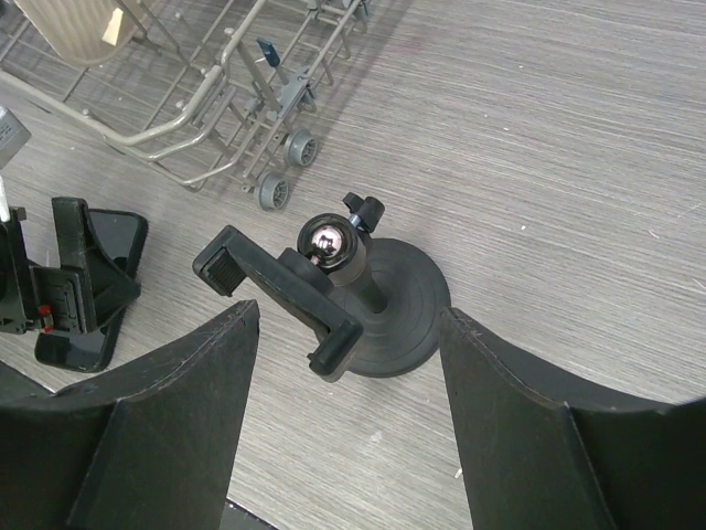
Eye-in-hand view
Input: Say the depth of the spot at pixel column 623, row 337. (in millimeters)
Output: about 315 mm
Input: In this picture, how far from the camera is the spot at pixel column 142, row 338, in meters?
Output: about 0.385 m
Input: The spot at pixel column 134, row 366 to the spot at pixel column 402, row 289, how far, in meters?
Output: about 0.264 m
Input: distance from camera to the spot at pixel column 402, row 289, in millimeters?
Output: about 341 mm
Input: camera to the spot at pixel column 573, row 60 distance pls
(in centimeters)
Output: about 37.8 cm
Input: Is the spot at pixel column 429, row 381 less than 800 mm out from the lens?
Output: yep
